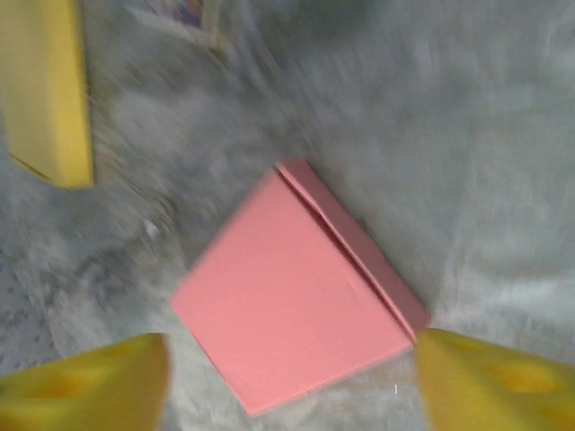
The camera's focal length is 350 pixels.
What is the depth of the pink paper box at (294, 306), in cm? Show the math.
Actual size ~ 13.0 cm
Opposite edges: (229, 221), (347, 375)
Size in the image = sqrt((347 - 229)**2 + (375 - 221)**2) = 194 px
Distance from the camera = focal length * actual size / size in the image = 350 * 13.0 / 194 = 23.5 cm
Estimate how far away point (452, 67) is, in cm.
17.0
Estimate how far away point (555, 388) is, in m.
0.064
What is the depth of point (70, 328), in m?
0.618
